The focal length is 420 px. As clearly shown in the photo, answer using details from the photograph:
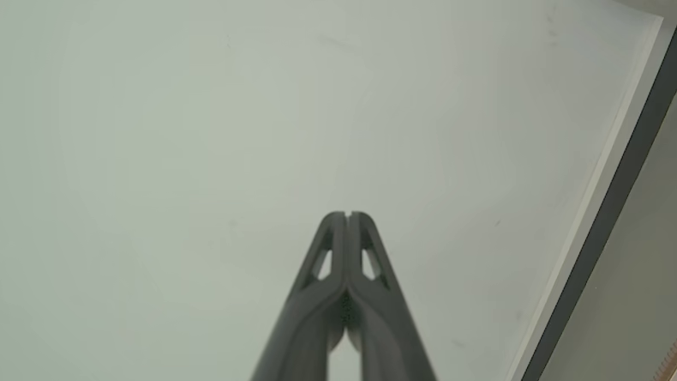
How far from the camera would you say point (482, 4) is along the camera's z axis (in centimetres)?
50.3

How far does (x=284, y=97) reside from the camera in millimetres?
549

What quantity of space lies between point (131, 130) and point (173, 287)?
0.274 m

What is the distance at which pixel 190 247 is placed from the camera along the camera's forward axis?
2.153 feet

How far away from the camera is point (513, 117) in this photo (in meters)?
0.575

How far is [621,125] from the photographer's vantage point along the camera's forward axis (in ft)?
1.894

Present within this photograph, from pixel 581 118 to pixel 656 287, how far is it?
268 mm

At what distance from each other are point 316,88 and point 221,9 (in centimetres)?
14.3

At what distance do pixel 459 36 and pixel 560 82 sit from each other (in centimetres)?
15.9

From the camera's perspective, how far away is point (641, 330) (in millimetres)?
596

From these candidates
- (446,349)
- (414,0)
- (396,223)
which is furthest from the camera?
(446,349)

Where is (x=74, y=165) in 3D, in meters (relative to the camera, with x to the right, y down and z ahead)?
(-0.364, -0.035, 0.582)

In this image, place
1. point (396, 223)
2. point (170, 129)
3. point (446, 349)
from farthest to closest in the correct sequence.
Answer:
point (446, 349) → point (396, 223) → point (170, 129)

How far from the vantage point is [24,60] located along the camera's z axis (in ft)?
1.681

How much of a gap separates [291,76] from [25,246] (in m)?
0.491

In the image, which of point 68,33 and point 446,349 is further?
point 446,349

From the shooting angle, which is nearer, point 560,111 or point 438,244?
point 560,111

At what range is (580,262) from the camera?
0.700 meters

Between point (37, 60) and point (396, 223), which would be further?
point (396, 223)

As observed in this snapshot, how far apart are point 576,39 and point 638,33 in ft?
0.282

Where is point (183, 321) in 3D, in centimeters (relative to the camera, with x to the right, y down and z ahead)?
(-27.1, 22.8, 73.1)

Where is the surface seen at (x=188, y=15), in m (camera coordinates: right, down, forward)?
(-0.177, -0.205, 0.498)

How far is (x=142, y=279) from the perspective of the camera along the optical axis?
68.3 cm
